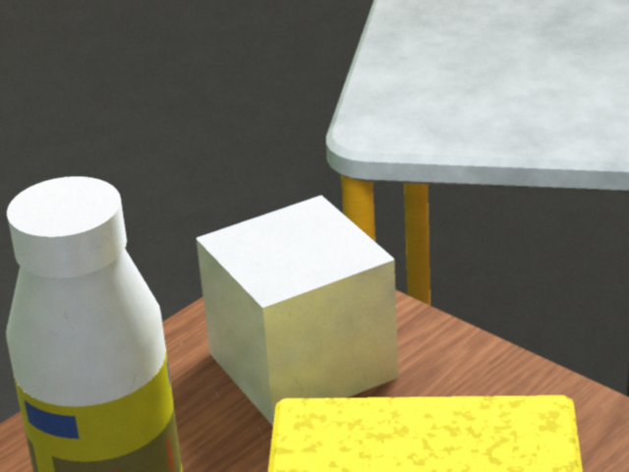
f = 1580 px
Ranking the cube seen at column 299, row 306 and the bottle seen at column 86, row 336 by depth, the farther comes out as the cube.
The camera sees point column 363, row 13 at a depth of 106.8 in.
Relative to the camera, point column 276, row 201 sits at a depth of 86.9 in.
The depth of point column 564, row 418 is 19.1 in.
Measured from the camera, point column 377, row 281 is 20.7 in away.
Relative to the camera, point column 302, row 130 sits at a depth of 93.5 in.
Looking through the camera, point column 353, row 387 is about 21.4 in away.
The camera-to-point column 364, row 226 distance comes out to 56.1 in.
